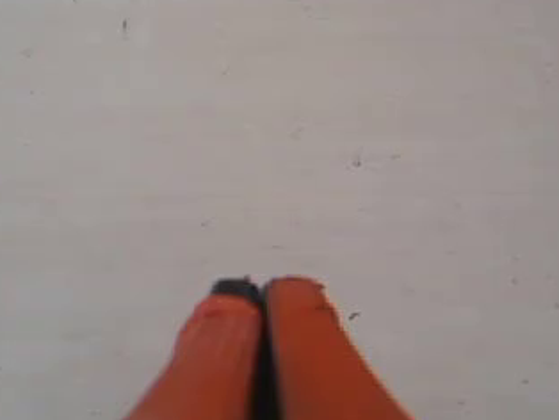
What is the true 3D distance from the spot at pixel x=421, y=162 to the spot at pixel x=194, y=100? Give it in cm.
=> I'd say 12 cm.
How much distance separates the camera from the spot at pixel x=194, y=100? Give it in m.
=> About 0.45 m.
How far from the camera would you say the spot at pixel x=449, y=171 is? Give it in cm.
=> Approximately 40 cm.
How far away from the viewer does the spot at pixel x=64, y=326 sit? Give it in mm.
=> Somewhere near 345 mm.
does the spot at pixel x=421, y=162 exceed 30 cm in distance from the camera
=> yep
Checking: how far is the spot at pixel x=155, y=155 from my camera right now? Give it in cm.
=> I'd say 42 cm.
